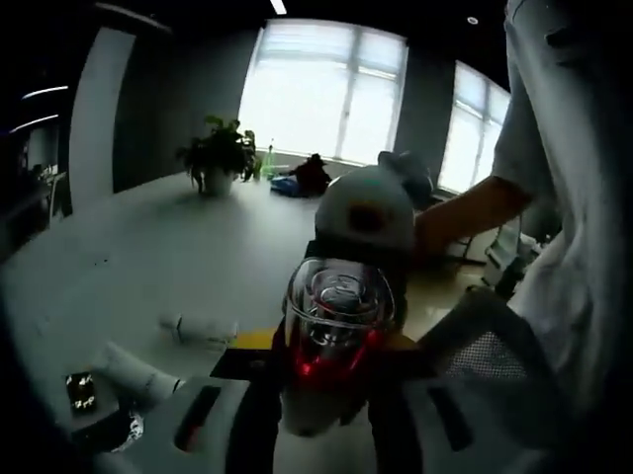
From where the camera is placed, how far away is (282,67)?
5.875 ft

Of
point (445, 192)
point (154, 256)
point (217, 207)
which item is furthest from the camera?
point (445, 192)

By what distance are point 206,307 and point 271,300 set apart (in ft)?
0.390

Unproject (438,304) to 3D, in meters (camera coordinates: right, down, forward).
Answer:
(1.133, 0.651, 1.721)

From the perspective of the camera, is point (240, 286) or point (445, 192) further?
point (445, 192)

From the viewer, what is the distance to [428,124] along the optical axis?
1.952 meters

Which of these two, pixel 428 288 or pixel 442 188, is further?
pixel 442 188

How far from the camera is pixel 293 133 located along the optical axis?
2148 mm

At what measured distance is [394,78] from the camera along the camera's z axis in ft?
5.896

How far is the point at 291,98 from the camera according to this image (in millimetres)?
1964

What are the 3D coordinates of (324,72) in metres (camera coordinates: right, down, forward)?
(0.043, -1.847, 1.821)

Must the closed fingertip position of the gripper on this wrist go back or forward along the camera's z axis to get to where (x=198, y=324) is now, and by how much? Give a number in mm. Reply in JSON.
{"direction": "forward", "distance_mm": 118}

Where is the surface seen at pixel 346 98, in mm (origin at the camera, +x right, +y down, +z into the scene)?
(285, -1547, 1955)

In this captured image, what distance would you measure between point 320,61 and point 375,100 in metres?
0.778

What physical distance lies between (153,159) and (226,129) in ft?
7.604

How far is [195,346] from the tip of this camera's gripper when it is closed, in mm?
230

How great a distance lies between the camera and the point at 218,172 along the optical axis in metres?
0.766

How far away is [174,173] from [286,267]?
2691 millimetres

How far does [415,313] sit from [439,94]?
244.4 cm

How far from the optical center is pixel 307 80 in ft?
6.134

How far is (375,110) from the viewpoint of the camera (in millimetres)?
1995

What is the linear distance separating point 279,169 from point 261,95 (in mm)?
1267

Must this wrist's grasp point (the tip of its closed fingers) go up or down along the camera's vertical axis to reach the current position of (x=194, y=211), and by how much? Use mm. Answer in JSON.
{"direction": "up", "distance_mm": 141}

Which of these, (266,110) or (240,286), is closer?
(240,286)

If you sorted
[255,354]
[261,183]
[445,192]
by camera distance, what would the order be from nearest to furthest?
[255,354] → [261,183] → [445,192]

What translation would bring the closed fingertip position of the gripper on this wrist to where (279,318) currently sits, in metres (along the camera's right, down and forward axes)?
(-0.066, 0.083, 0.198)

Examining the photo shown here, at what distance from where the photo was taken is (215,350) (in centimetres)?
23.5
